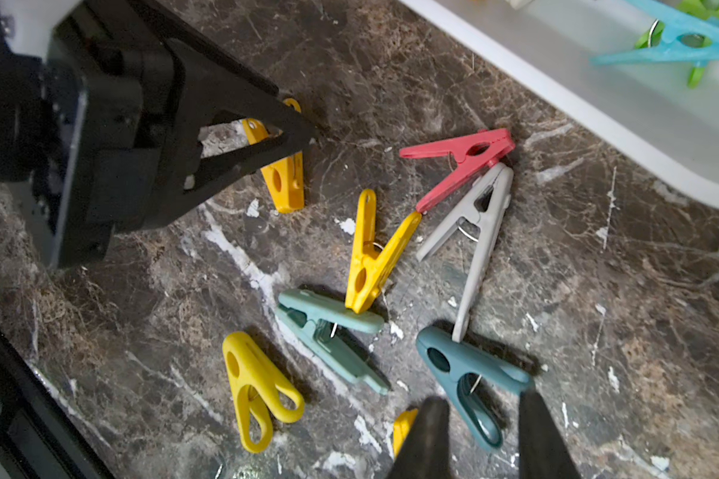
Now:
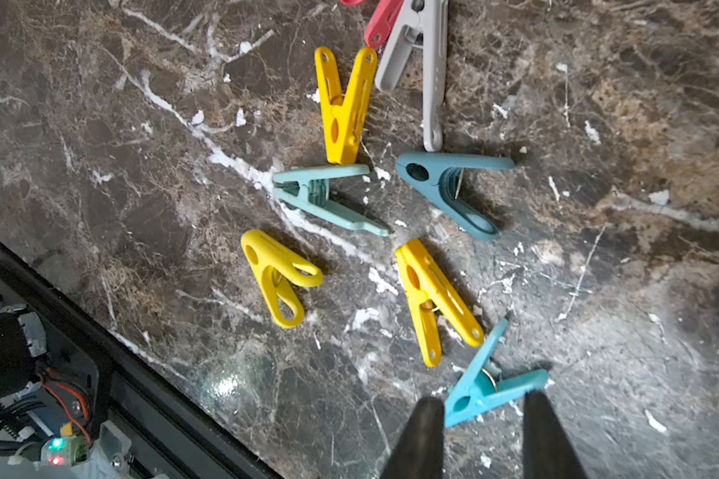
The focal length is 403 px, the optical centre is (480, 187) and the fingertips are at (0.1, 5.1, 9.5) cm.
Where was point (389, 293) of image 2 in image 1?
[372, 448]
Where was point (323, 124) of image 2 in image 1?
[349, 263]
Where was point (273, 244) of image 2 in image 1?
[257, 356]
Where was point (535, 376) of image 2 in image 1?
out of view
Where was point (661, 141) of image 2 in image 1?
[674, 414]
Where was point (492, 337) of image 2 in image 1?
out of view
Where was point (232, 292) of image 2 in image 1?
[194, 379]
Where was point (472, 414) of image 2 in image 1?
out of view
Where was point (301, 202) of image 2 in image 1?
[304, 335]
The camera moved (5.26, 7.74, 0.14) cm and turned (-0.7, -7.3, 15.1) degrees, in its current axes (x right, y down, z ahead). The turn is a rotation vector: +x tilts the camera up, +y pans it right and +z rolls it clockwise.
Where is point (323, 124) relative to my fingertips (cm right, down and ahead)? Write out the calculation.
In image 1: (349, 263)
Lens distortion: small
With the camera's turn undone = (349, 263) rotated by (0.7, 7.3, -15.1) degrees = (426, 280)
Shift in y = 280 − 124 = 156 px
Pixels from centre = 280 − 187 = 93 px
Depth = (focal length × move down − pixels from centre × move ahead) ÷ shift = (403 × 7.74 − 93 × 0.14) ÷ 156 = (3119.22 − 13.02) ÷ 156 = 3106.2 ÷ 156 = 19.9 cm
Right of the camera ≈ -7.8 cm
Down from the camera ≈ -2.9 cm
Offset = (right, down, depth) − fingertips = (-7.8, -2.9, 19.9) − (0.1, 5.1, 9.5) = (-7.9, -8.0, 10.4) cm
Between the fingers? no
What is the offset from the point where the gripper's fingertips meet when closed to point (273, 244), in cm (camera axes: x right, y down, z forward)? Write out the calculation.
In image 1: (257, 356)
Lens distortion: small
With the camera's turn undone = (257, 356) rotated by (0.7, 7.3, -15.1) degrees = (367, 384)
Shift in y = 384 − 244 = 140 px
Pixels from centre = 384 − 187 = 197 px
Depth = (focal length × move down − pixels from centre × move ahead) ÷ shift = (403 × 7.74 − 197 × 0.14) ÷ 140 = (3119.22 − 27.58) ÷ 140 = 3091.64 ÷ 140 = 22.1 cm
Right of the camera ≈ -11.4 cm
Down from the camera ≈ 2.9 cm
Offset = (right, down, depth) − fingertips = (-11.4, 2.9, 22.1) − (0.1, 5.1, 9.5) = (-11.5, -2.2, 12.6) cm
Between the fingers? no
